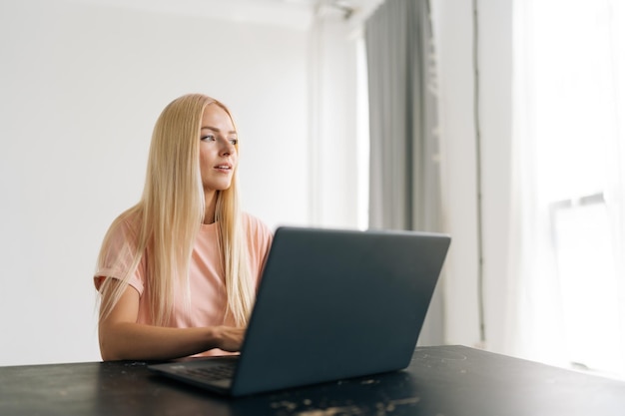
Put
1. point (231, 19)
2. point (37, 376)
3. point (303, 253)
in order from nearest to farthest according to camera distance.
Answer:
point (303, 253) → point (37, 376) → point (231, 19)

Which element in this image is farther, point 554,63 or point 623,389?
point 554,63

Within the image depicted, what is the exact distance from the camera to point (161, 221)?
1.59 m

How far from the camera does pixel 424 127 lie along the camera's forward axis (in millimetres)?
3285

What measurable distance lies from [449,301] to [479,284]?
0.30 meters

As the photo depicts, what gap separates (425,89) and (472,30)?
40 cm

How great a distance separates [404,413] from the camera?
0.80 meters

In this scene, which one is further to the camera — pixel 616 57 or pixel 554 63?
pixel 554 63

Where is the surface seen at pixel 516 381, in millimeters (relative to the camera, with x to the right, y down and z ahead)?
(317, 270, 1022)

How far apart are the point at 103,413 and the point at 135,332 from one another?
56 centimetres

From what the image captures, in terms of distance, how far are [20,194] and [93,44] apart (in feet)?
3.36

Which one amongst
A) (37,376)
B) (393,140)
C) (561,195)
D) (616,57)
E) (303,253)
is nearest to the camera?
(303,253)

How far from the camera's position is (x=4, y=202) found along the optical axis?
12.6 feet

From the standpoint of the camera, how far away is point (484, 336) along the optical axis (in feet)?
9.20

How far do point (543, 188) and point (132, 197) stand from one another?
257cm

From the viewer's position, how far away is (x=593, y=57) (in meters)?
2.18

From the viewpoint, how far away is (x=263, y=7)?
173 inches

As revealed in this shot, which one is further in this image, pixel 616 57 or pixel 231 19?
pixel 231 19

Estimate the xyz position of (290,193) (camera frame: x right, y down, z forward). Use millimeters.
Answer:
(-151, -101, 4426)

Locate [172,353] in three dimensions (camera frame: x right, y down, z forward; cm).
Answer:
(-27, 28, 126)

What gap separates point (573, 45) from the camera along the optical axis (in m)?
2.30

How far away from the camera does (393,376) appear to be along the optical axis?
1042 mm

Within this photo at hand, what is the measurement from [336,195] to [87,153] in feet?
5.39
